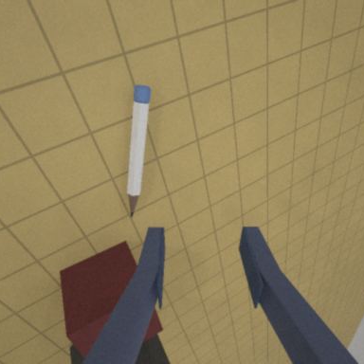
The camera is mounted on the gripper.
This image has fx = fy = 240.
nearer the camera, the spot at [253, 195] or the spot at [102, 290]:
The spot at [102, 290]
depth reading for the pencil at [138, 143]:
5.6 in
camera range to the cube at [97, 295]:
5.8 in
